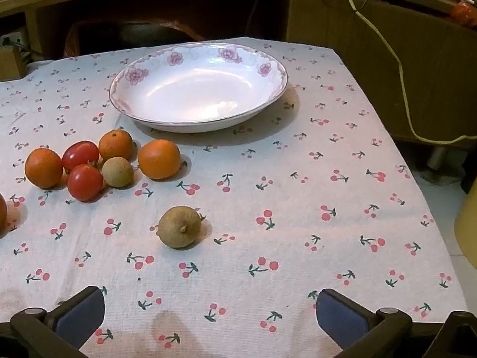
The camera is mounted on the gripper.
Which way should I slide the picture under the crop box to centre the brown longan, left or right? right
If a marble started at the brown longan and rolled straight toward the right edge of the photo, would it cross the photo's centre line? yes
